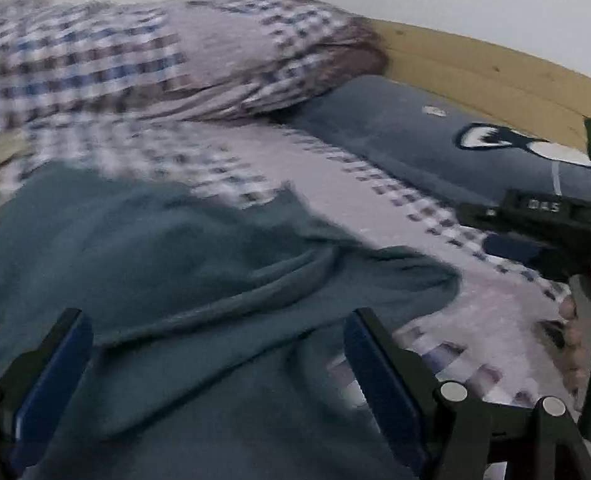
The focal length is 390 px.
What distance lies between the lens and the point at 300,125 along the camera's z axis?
3.340ft

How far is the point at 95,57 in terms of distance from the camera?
603 millimetres

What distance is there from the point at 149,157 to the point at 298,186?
0.805 feet

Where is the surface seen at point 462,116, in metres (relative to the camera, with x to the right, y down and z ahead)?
(0.406, -0.276, 0.817)

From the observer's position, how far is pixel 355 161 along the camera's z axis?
2.819 feet

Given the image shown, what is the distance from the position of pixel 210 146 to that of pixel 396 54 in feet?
2.476

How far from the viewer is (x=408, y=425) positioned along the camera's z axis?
78 millimetres

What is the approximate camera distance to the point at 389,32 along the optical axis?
3.606 feet

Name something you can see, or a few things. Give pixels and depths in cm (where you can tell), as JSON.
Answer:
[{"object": "teal garment", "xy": [197, 253]}, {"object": "wooden headboard", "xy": [535, 84], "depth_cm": 78.8}, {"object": "bed", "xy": [441, 209], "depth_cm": 70.6}]

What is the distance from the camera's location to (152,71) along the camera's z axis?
0.683 m

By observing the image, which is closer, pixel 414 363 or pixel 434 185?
pixel 414 363

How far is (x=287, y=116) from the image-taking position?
1.036 meters

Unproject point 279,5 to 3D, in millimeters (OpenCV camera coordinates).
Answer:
(-17, -621, 898)

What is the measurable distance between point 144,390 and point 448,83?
3.556 feet

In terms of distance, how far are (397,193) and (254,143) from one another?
0.307 metres

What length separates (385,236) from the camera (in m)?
0.566

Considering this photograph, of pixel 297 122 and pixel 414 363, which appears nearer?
pixel 414 363

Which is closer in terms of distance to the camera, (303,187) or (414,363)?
(414,363)
